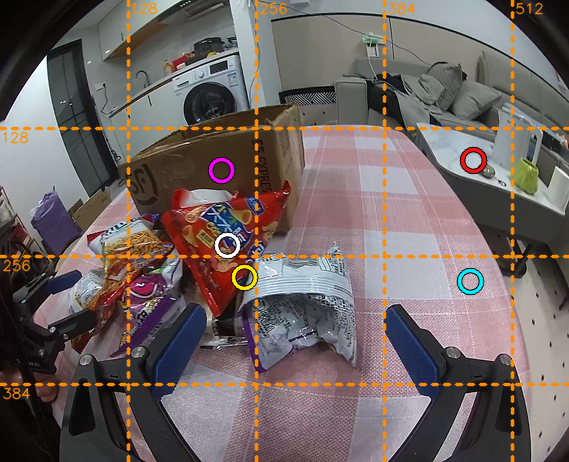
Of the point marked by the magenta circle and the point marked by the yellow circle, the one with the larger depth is the point marked by the magenta circle.
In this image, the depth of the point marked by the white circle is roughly 14 centimeters.
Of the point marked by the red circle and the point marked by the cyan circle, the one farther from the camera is the point marked by the red circle.
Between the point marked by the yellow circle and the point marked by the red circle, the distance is 79 centimeters.
